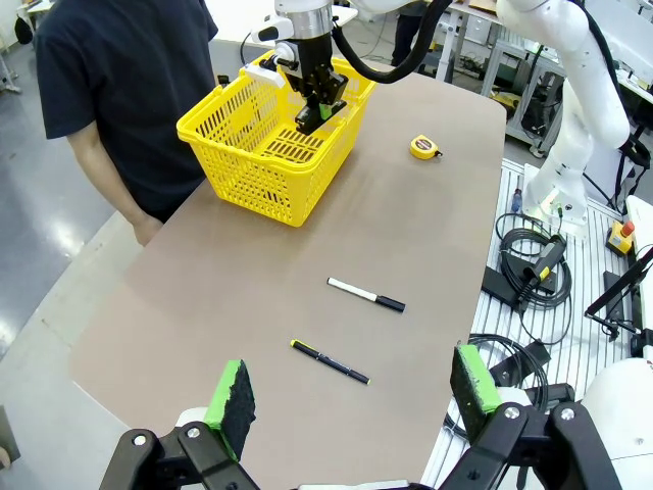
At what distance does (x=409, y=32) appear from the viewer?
92.64 inches

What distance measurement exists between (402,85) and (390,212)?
52.9cm

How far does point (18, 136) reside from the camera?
92.27 inches

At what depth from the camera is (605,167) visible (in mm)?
1840

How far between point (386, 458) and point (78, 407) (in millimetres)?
1432

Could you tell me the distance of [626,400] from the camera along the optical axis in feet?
1.018

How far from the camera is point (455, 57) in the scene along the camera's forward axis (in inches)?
98.98

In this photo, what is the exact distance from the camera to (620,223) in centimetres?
93.2

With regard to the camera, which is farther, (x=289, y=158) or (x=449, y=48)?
(x=449, y=48)

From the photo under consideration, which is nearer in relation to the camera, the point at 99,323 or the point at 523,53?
the point at 99,323

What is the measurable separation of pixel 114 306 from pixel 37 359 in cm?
132.8

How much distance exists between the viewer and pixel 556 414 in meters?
0.083

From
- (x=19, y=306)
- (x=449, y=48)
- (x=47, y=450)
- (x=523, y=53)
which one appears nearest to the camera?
(x=47, y=450)

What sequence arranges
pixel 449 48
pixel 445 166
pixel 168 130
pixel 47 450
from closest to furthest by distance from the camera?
1. pixel 168 130
2. pixel 445 166
3. pixel 47 450
4. pixel 449 48

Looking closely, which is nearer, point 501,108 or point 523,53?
point 501,108

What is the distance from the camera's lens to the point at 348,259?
0.652 m

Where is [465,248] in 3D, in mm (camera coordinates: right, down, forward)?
(271, 1, 680)

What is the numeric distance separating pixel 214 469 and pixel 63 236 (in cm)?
223.9

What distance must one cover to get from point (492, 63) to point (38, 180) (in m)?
3.169

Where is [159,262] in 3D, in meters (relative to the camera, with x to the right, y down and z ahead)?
(-0.302, 0.027, 0.629)

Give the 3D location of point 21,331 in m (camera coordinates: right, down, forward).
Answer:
(-1.551, 0.425, 1.394)

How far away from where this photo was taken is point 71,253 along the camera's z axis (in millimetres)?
1687

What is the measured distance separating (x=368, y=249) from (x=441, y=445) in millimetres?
392
